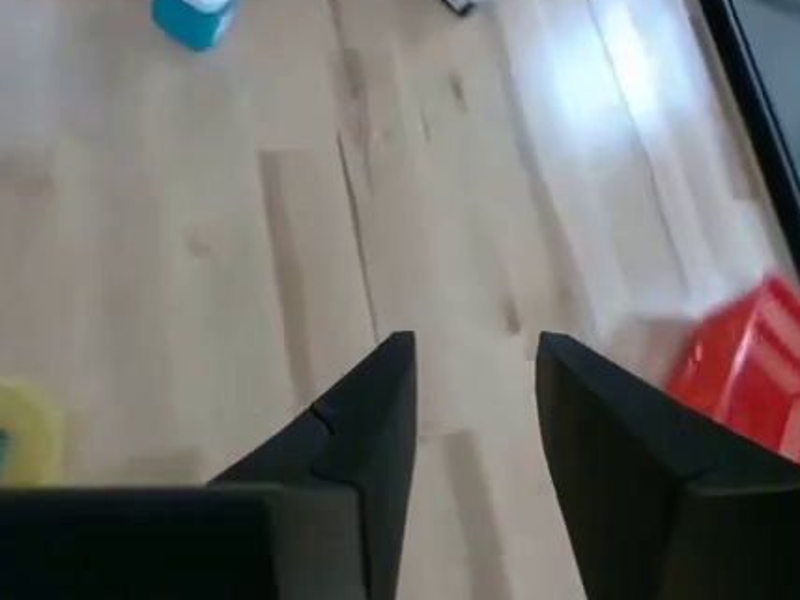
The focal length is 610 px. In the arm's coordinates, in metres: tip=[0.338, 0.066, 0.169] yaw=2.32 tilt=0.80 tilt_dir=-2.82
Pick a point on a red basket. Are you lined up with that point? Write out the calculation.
Red basket: at (767, 374)
Going straight down, the gripper lands at: (290, 436)
Offset right in the picture ≈ 0.327 m
Offset up in the picture ≈ 0.052 m
Picture right, in the arm's axes = (cos(yaw), sin(yaw)) = (cos(2.32), sin(2.32)) = (-0.681, 0.732)
Picture up, in the arm's axes = (-sin(yaw), cos(yaw)) = (-0.732, -0.681)
Move = offset right × picture right + offset up × picture up = 0.327 × (-0.681, 0.732) + 0.052 × (-0.732, -0.681) = (-0.261, 0.204) m
Goal = tip + move = (0.338, 0.066) + (-0.261, 0.204) = (0.077, 0.270) m
Distance to move = √((-0.261)² + 0.204²) = 0.331 m
Lined up (within 0.02 m)? 0.331 ≥ 0.02, so no
